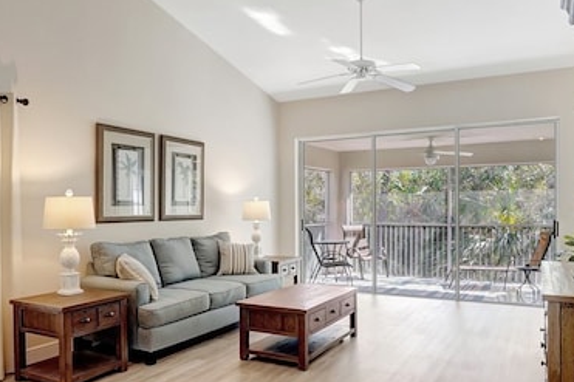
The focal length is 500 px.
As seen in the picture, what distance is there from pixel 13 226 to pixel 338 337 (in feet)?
9.46

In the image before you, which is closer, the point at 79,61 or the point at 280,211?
the point at 79,61

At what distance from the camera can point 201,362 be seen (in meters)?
4.04

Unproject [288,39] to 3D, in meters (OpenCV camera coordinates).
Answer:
(0.02, -1.73, 5.92)

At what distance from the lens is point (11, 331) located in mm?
3811

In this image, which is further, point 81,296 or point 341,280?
point 341,280

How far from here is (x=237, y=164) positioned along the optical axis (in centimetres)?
693

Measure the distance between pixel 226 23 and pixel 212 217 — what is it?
2317 mm

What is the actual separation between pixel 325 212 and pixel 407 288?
1.66 metres

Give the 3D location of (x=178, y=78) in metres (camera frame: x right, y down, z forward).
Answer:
(-1.24, -1.28, 5.87)

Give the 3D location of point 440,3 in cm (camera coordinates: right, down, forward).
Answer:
(145, -176, 490)

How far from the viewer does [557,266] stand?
3.71m

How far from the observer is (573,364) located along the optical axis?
8.12 ft

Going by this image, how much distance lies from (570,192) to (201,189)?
437cm

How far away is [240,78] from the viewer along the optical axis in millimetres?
7004

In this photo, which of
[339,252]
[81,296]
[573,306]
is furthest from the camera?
[339,252]

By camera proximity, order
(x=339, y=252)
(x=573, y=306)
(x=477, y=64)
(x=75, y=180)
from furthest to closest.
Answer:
(x=339, y=252)
(x=477, y=64)
(x=75, y=180)
(x=573, y=306)

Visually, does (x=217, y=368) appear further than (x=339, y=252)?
No

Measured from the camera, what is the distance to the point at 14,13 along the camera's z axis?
4061mm

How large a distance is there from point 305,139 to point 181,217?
8.61ft

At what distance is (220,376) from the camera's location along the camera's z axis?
3697 millimetres

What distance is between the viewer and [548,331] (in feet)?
8.30

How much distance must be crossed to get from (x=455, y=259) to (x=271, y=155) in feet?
10.1
